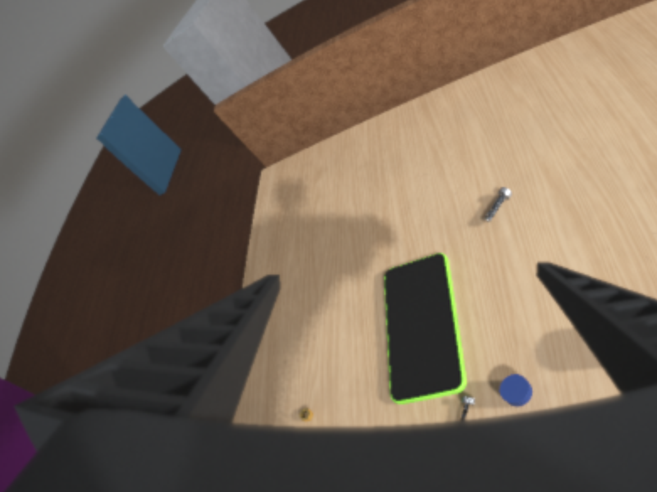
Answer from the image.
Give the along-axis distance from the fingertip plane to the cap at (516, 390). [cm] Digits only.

16.3

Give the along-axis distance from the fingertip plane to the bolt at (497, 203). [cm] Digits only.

33.0

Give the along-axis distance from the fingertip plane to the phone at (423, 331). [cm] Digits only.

25.8

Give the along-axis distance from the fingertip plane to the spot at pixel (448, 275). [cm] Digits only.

29.5

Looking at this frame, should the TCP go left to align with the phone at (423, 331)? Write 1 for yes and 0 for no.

0

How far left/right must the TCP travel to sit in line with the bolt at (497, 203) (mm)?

right: 125

